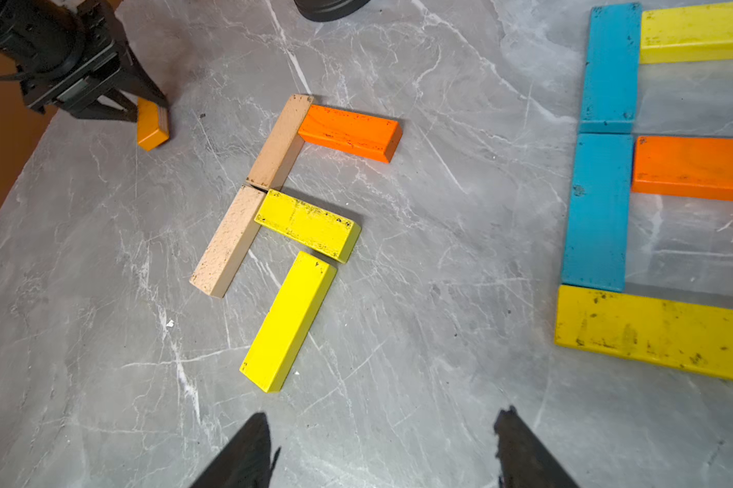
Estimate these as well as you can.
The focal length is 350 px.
Prompt: how far left-right is the orange block at pixel (723, 169) relative to the hand
Response: right 0.178 meters

Prompt: How far off are the gripper fingertips from the longer-looking yellow block at pixel (266, 367)?
Response: 0.171 meters

Prompt: how far in front of the tool tip is the orange block at pixel (723, 169), along the approach
Response: 0.118 meters

